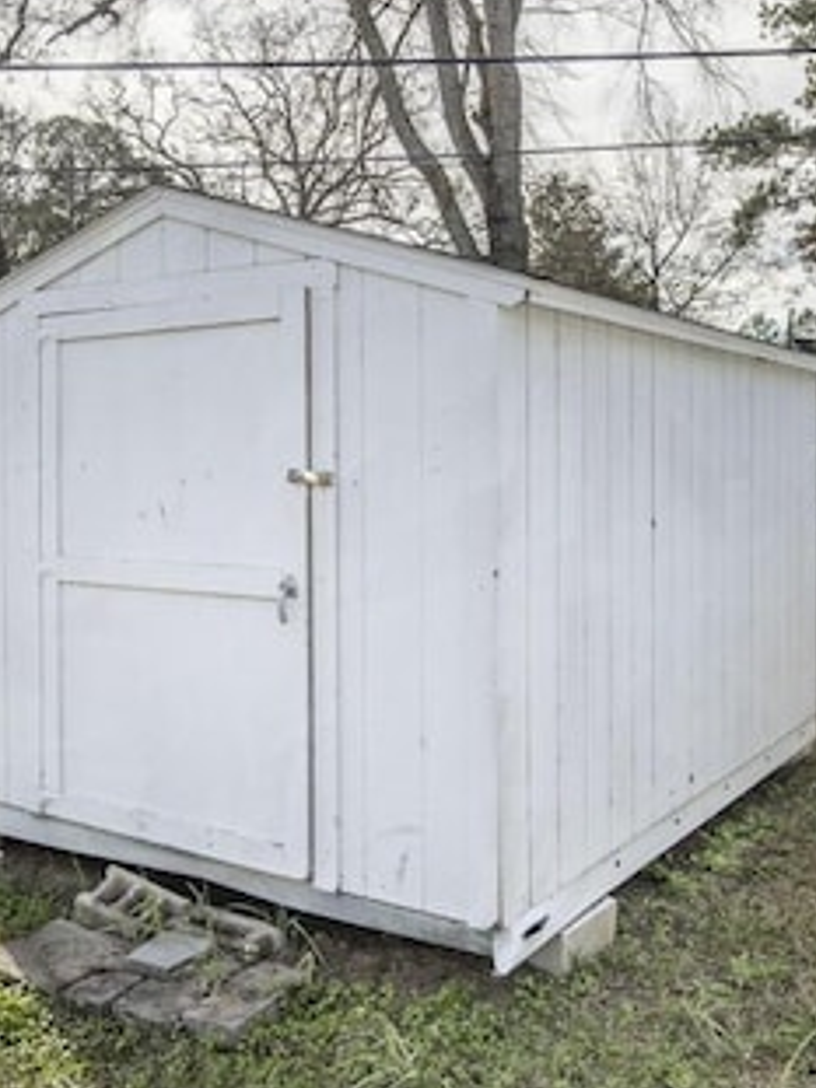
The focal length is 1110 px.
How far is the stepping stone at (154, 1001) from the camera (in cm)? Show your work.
Edges: (119, 997), (191, 1007)
Real span ≈ 19.1 cm
Apparent span = √((191 - 119)² + (1007 - 997)²) = 73 px
Distance = focal length · real span / apparent span = 1110 · 19.1 / 73 = 290.4 cm
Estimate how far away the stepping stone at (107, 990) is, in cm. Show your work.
Edges: (63, 999), (144, 977)
Real span ≈ 22.7 cm
Apparent span = √((144 - 63)² + (999 - 977)²) = 84 px
Distance = focal length · real span / apparent span = 1110 · 22.7 / 84 = 300.0 cm
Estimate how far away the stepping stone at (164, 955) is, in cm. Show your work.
Edges: (133, 967), (210, 935)
Real span ≈ 24.0 cm
Apparent span = √((210 - 133)² + (967 - 935)²) = 83 px
Distance = focal length · real span / apparent span = 1110 · 24.0 / 83 = 321.0 cm
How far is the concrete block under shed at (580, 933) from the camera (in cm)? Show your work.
Edges: (533, 968), (618, 904)
Real span ≈ 30.6 cm
Apparent span = √((618 - 533)² + (968 - 904)²) = 106 px
Distance = focal length · real span / apparent span = 1110 · 30.6 / 106 = 320.4 cm
